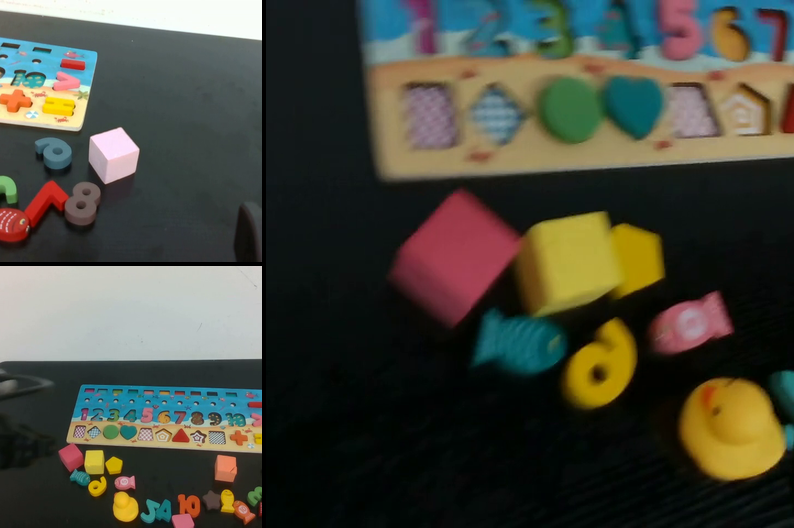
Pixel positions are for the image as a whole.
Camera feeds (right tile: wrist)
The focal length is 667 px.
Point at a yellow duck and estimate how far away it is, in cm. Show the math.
Position in the image: (728, 427)
Endpoints: (707, 380), (750, 476)
Size in the image = sqrt((750 - 707)^2 + (476 - 380)^2) = 105 px
Real size: about 4.7 cm
Depth = focal length * real size / size in the image = 667 * 4.7 / 105 = 29.9 cm
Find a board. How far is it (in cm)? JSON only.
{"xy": [573, 157], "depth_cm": 37.4}
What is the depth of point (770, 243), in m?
0.41
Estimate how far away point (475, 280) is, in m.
0.29
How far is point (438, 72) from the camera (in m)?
0.36
